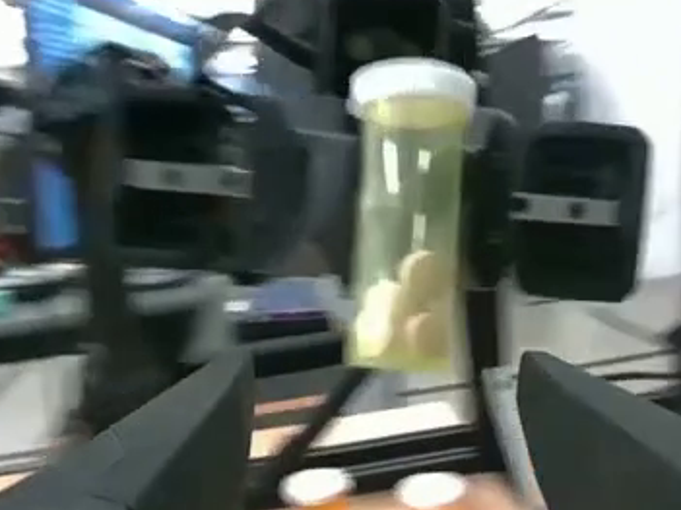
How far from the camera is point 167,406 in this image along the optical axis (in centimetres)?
8.2

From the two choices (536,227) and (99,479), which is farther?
(536,227)

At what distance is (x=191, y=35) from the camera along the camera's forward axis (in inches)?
50.85

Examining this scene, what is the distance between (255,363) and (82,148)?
0.47 metres

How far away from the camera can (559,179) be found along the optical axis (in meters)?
0.22

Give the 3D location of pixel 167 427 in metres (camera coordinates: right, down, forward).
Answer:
(-0.021, 0.021, 0.075)

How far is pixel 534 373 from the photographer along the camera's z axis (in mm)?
99

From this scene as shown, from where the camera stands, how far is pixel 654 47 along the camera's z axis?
4.11 meters

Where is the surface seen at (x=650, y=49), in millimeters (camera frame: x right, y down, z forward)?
(2015, -1336, 4116)

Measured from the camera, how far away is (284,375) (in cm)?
90.9

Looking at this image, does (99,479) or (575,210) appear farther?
(575,210)

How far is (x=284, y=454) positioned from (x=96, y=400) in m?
0.18

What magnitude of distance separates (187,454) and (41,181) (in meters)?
0.79

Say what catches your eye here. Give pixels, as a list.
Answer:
- yellowish bottle (408, 214)

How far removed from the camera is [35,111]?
1.571 ft

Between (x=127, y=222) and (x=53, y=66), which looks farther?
(x=53, y=66)

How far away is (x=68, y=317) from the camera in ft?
2.83

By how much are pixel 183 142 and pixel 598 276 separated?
15.3 centimetres
